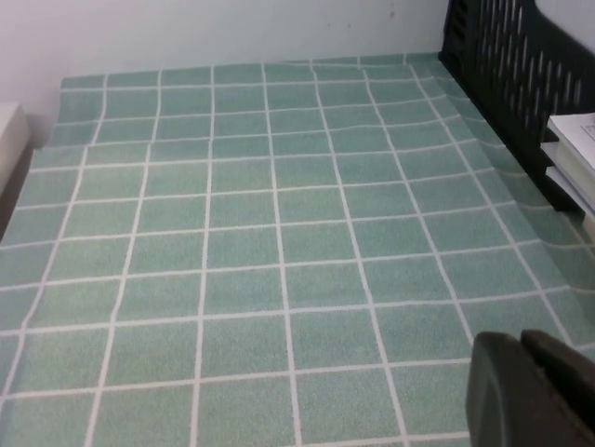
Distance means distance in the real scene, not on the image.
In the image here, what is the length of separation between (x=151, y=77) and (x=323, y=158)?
21.0 centimetres

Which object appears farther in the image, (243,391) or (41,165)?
(41,165)

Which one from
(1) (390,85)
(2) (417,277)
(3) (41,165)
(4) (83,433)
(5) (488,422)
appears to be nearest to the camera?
(5) (488,422)

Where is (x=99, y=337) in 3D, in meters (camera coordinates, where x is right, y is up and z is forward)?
(-0.109, -0.059, 0.314)

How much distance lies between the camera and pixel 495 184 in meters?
0.41

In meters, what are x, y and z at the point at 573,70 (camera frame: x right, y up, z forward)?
(0.177, 0.103, 0.368)

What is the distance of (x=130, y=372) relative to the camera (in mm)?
295

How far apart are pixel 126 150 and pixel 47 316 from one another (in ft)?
0.58

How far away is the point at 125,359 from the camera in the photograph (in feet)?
0.99

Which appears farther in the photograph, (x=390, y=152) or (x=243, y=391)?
(x=390, y=152)

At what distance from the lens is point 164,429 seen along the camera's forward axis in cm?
27.0

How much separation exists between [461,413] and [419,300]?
74mm

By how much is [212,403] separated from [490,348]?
7.95 inches

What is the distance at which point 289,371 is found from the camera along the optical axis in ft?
0.96

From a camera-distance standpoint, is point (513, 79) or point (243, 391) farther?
point (513, 79)

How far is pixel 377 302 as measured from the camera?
33.0cm

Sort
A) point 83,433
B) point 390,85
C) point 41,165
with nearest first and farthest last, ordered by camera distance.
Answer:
point 83,433 → point 41,165 → point 390,85

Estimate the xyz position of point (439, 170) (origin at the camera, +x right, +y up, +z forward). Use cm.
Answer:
(10.7, 4.5, 43.3)

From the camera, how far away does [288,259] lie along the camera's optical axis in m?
0.36

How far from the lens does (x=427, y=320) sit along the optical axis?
31.8 centimetres

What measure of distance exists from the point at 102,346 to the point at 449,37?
44.3cm

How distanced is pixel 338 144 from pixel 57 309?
0.818 ft

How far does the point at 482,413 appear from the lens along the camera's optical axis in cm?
10.7
